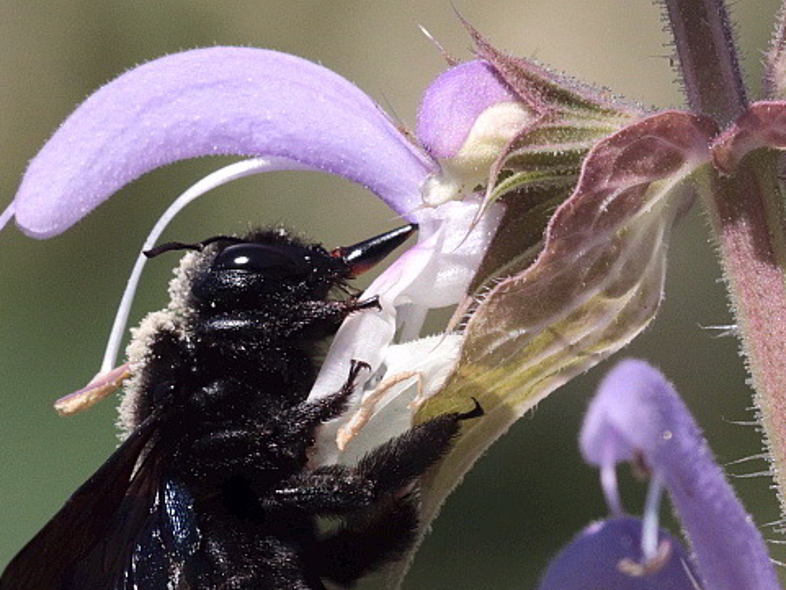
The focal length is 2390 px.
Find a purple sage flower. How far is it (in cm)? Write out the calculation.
Position in the image: (272, 141)
Edge pixels: (61, 131), (487, 239)
Apparent size = √((487 − 61)² + (239 − 131)²) = 439 px
Real size ≈ 2.1 cm
Distance from the camera = focal length × real size ÷ apparent size = 2390 × 2.1 ÷ 439 = 11.4 cm
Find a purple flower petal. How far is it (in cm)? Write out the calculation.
Position in the image: (209, 126)
Edge pixels: (28, 170), (381, 111)
Apparent size = √((381 − 28)² + (170 − 111)²) = 358 px
Real size ≈ 1.7 cm
Distance from the camera = focal length × real size ÷ apparent size = 2390 × 1.7 ÷ 358 = 11.3 cm
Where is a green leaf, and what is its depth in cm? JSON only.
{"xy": [567, 293], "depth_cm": 10.8}
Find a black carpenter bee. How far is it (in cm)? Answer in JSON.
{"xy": [229, 497], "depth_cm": 11.8}
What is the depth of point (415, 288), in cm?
11.5
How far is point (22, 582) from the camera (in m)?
0.12
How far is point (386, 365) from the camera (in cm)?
11.4
